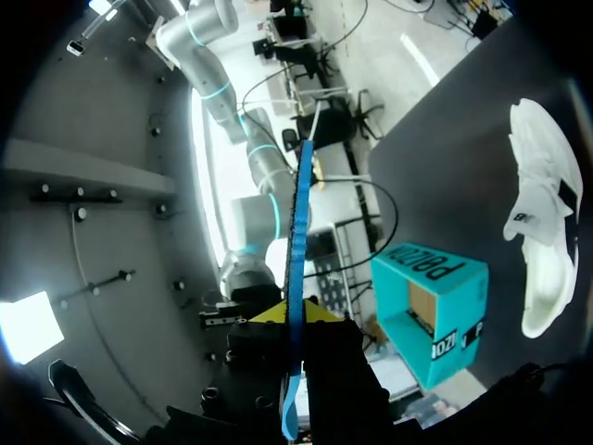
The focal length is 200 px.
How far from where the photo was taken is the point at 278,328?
0.083 meters

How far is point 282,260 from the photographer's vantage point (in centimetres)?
312.9

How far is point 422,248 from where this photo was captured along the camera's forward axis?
1.638ft

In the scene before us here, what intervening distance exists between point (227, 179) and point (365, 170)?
2.259m

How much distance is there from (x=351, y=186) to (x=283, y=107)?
6.108ft

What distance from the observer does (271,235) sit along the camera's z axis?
371mm

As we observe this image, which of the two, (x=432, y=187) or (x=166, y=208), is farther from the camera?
(x=166, y=208)

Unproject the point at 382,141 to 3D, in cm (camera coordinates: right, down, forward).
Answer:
(30.5, -31.5, 61.5)

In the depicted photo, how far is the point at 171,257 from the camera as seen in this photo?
105.27 inches

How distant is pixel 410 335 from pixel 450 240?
13.60 inches

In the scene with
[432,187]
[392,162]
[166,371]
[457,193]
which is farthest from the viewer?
[166,371]

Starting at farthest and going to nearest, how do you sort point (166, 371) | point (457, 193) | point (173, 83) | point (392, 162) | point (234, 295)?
point (173, 83), point (166, 371), point (392, 162), point (457, 193), point (234, 295)

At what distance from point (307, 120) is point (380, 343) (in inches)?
131.62

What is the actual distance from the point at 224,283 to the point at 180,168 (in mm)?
3318

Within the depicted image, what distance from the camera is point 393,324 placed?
59.3 cm

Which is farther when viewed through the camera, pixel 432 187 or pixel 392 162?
pixel 392 162

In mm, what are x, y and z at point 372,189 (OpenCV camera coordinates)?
(1095, -571, 2723)

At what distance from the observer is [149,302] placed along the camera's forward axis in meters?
1.902

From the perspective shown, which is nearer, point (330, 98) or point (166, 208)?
point (330, 98)

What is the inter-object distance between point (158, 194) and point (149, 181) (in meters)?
0.342

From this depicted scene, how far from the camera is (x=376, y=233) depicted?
3.009 meters

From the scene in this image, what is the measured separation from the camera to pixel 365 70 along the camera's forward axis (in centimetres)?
159.4

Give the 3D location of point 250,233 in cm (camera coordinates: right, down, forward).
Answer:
(-8.6, 0.9, 34.9)
